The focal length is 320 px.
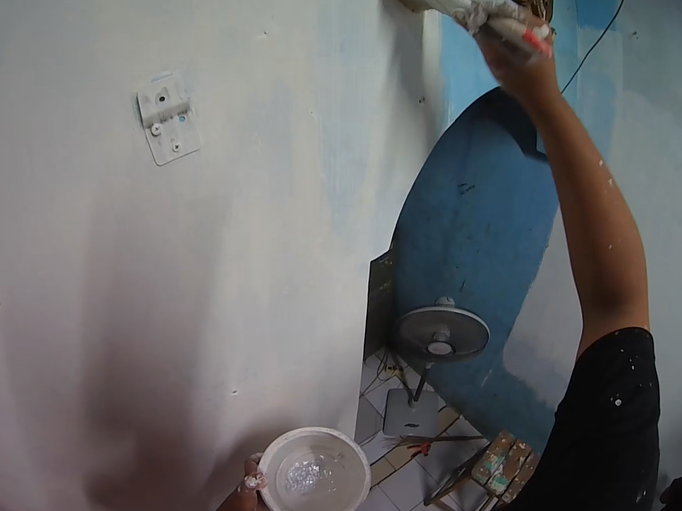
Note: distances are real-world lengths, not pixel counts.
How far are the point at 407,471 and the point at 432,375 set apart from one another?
2.312 ft

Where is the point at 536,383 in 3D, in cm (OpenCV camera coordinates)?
(101.5, 63.0, 127.7)

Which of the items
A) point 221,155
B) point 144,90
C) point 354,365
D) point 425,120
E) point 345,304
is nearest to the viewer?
point 144,90

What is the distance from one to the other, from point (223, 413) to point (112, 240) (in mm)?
308

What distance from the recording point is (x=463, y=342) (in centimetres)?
123.4

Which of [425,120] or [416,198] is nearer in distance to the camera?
[425,120]

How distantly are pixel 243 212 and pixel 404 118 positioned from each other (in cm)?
21.6

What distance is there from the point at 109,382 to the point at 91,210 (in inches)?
7.66

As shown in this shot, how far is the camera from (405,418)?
1843mm

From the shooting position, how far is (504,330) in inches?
57.14

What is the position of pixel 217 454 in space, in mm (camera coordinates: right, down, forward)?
(-205, 350, 437)

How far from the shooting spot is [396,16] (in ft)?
0.877

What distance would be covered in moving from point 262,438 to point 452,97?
2.056 feet

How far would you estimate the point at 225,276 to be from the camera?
297 mm

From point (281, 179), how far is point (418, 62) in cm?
22.0

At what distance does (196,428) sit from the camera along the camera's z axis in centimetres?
37.3

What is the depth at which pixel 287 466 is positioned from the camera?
445mm

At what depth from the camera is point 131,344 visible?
255 mm

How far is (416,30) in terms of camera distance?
29.1 cm

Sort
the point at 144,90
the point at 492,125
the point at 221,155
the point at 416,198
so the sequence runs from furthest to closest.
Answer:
the point at 416,198, the point at 492,125, the point at 221,155, the point at 144,90

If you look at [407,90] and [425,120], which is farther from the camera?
[425,120]

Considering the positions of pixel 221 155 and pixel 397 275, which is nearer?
pixel 221 155

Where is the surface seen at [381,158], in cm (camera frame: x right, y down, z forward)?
(4.8, -11.1, 35.1)
